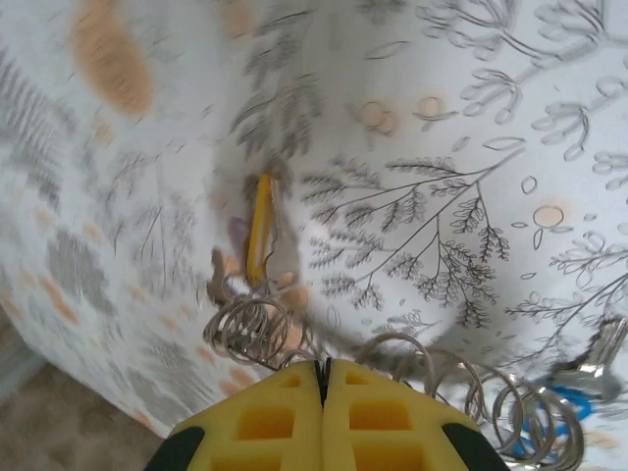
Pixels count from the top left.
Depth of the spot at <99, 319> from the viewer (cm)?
About 40.1 centimeters
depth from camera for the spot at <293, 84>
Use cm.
About 14.2 centimeters
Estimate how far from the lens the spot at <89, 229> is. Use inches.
About 11.2 inches
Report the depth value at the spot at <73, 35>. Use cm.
About 17.5 centimeters
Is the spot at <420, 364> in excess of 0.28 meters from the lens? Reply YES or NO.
NO
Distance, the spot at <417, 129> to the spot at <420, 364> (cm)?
About 13.3 centimeters
